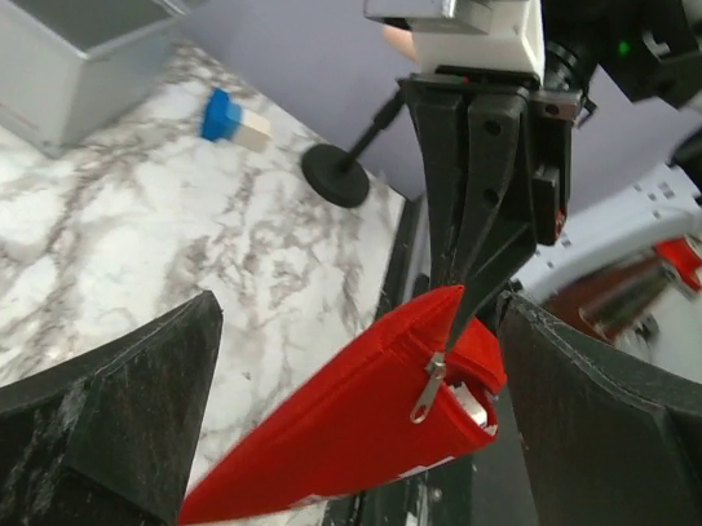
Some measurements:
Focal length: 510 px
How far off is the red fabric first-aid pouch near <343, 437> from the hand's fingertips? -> ~6.3 cm.
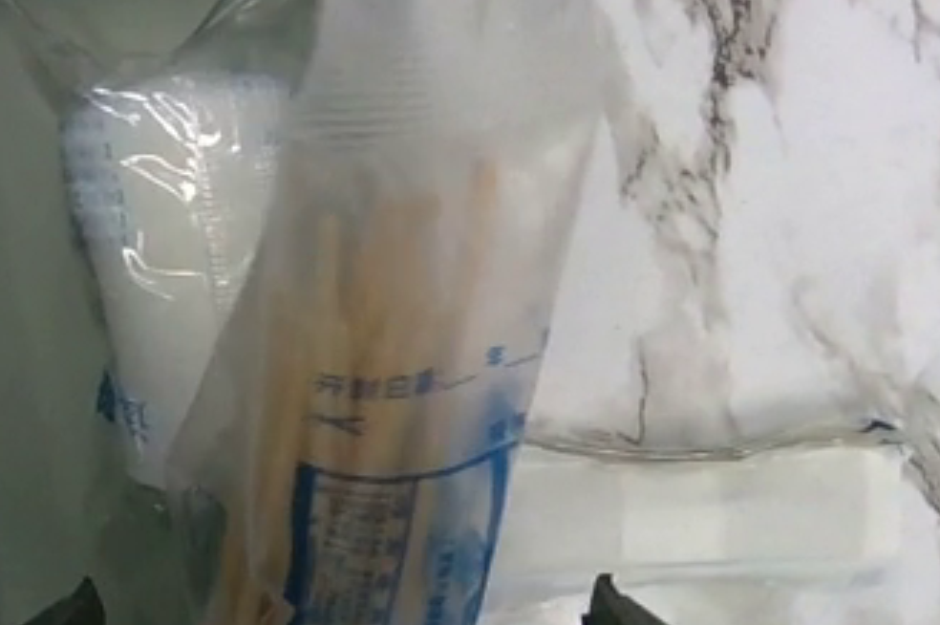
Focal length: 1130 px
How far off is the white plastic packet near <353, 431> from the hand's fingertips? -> ~4.1 cm.
